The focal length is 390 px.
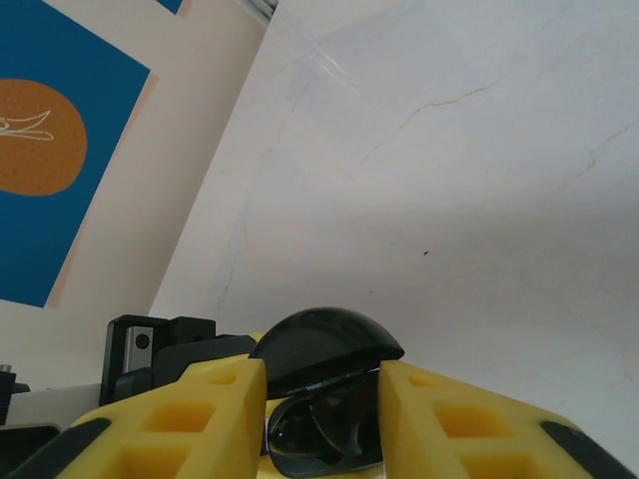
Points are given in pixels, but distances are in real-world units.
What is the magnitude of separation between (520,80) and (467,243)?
13.1cm

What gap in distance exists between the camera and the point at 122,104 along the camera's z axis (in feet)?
2.046

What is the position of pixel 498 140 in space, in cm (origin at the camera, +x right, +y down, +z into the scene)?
(13.3, -7.1, 28.4)

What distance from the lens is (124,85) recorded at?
623 mm

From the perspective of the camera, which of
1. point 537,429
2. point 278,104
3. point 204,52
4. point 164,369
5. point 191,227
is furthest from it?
point 204,52

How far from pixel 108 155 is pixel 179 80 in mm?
181

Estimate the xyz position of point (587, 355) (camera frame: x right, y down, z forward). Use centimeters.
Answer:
(14.1, 6.1, 20.2)

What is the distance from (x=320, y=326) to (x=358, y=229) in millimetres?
259

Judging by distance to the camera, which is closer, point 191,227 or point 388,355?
point 388,355

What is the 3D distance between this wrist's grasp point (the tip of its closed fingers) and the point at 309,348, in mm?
8

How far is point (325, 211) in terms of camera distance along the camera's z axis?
15.55 inches

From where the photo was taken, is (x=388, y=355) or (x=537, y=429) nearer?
(x=537, y=429)

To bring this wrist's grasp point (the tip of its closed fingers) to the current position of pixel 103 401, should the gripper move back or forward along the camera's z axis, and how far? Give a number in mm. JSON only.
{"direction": "forward", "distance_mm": 53}

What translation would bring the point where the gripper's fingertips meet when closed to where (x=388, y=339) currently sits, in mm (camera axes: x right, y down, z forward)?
(16, -9, 1)

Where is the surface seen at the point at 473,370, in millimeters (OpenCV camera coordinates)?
(97, 82, 239)

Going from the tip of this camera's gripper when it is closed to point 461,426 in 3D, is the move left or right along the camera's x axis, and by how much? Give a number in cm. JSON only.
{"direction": "right", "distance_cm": 2.5}

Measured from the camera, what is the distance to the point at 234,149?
0.607m

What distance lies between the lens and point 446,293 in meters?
0.270

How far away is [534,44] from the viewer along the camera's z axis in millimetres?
292

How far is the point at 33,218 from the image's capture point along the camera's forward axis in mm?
562

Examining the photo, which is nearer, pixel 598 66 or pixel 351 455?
pixel 351 455

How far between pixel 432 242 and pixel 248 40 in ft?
2.118

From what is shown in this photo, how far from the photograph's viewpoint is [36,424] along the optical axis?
12.9cm

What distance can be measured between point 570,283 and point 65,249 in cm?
64.5

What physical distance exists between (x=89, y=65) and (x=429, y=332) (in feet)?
2.046

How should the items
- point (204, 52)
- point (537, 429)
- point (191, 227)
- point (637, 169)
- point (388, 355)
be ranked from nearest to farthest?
point (537, 429)
point (388, 355)
point (637, 169)
point (191, 227)
point (204, 52)

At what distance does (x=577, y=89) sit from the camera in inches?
10.07
